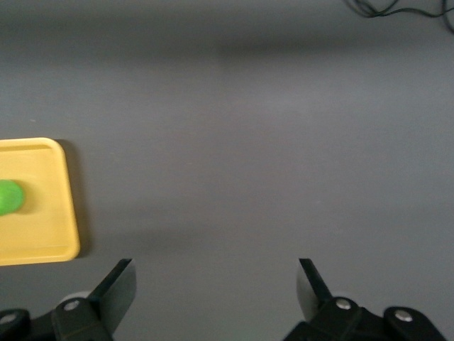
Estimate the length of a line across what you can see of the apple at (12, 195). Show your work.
Actual span ≈ 6.7 cm
Endpoints: (12, 180), (12, 212)
Apparent span = 212 − 180 = 32 px
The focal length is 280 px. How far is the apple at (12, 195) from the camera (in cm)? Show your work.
Distance = focal length × actual span / apparent span = 280 × 6.7 / 32 = 58.6 cm
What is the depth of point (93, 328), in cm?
8.6
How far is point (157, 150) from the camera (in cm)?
57.2
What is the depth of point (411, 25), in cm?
54.5
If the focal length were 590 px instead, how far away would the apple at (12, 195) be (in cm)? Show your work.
Distance = focal length × actual span / apparent span = 590 × 6.7 / 32 = 123.5 cm
